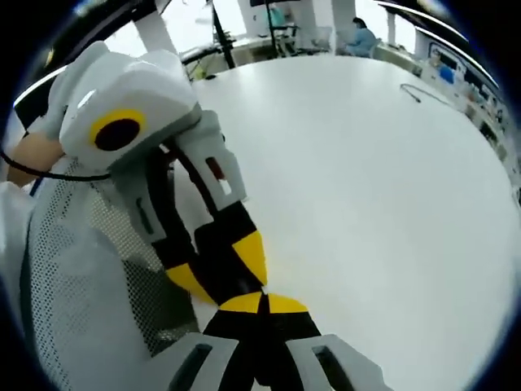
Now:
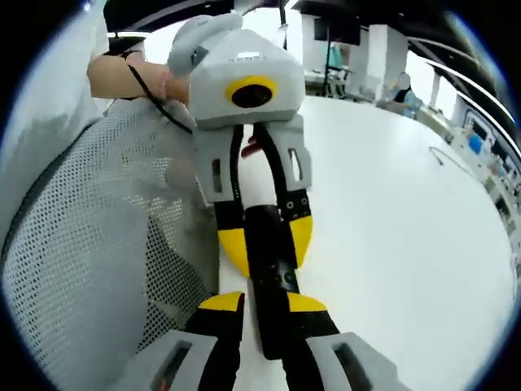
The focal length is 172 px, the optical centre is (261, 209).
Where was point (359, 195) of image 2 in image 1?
[332, 167]
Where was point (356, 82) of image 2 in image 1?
[307, 36]
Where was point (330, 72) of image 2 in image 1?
[277, 32]
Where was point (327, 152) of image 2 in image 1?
[285, 124]
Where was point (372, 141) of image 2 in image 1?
[335, 94]
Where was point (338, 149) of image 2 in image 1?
[297, 116]
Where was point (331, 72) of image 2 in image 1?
[278, 33]
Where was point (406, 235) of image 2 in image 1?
[397, 203]
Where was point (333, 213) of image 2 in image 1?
[303, 202]
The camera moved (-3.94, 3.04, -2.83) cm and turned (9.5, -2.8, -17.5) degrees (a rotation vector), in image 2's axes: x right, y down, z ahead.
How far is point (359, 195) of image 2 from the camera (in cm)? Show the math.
In image 1: (332, 167)
Lens distortion: too large to triangulate
Depth by eye: about 21.2 cm
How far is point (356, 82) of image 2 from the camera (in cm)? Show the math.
In image 1: (307, 36)
Lens distortion: too large to triangulate
Depth by eye: about 203.0 cm
